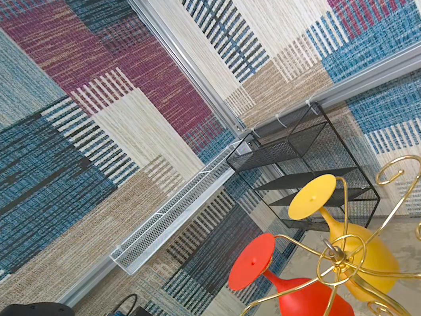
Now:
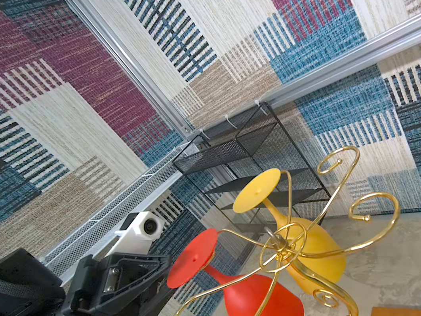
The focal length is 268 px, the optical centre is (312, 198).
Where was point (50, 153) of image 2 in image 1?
[124, 152]
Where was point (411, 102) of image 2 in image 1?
out of view
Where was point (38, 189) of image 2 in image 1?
[115, 184]
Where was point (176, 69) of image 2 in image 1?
[230, 70]
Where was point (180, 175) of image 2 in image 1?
[232, 172]
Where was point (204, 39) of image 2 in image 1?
[258, 41]
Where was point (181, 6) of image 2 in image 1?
[237, 10]
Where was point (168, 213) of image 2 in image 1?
[221, 208]
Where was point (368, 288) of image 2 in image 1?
[419, 296]
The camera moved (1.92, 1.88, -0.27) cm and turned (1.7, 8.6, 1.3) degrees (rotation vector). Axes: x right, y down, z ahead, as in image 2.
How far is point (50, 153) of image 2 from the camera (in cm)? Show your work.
Match in image 1: (124, 152)
Lens distortion: small
With the camera's turn undone = (124, 152) rotated by (-1.7, -8.6, -1.3) degrees = (56, 160)
Disparity in y = 160 - 153 = 7 px, too small to triangulate
Depth by eye ≈ 62.8 cm
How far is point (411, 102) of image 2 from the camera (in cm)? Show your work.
Match in image 1: out of view, so can't triangulate
Depth by eye ≈ 51.9 cm
